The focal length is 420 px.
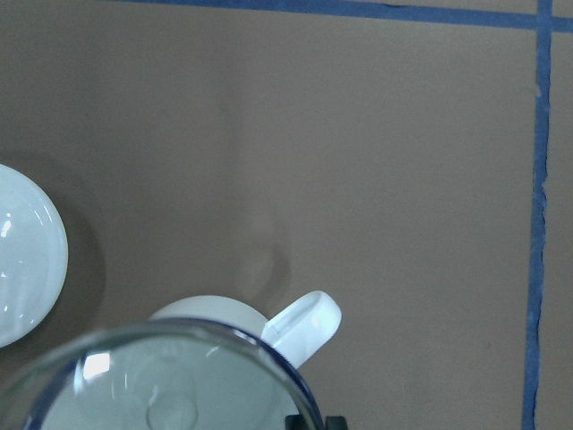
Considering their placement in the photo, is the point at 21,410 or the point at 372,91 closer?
the point at 21,410

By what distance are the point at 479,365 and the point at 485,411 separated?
0.028 meters

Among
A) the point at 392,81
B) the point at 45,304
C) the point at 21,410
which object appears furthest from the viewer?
the point at 392,81

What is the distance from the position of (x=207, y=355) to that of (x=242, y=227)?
84mm

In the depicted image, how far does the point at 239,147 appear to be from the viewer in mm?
250

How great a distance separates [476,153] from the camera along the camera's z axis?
0.255m

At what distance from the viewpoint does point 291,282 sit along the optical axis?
24.9 cm

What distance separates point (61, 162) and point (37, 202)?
28mm

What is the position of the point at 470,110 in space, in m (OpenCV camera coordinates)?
(0.112, -0.065, 0.255)

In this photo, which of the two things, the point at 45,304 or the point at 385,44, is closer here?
the point at 45,304

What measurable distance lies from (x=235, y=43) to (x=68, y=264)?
0.541 ft

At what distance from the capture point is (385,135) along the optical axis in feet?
0.829

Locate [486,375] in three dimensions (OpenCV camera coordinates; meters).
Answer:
(0.121, 0.096, 0.253)

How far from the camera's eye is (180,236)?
24.8cm

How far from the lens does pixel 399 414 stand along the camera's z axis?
25.1cm

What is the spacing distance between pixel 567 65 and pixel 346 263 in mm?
184

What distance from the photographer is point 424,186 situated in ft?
0.831

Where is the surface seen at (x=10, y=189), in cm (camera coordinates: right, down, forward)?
(-15.5, -1.6, 23.2)

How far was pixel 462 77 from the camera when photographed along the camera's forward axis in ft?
0.836

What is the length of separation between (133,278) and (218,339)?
0.283 feet

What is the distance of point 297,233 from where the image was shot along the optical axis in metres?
0.250

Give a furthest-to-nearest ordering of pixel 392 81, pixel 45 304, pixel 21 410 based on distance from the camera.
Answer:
1. pixel 392 81
2. pixel 45 304
3. pixel 21 410

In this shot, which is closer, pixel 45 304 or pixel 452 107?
pixel 45 304
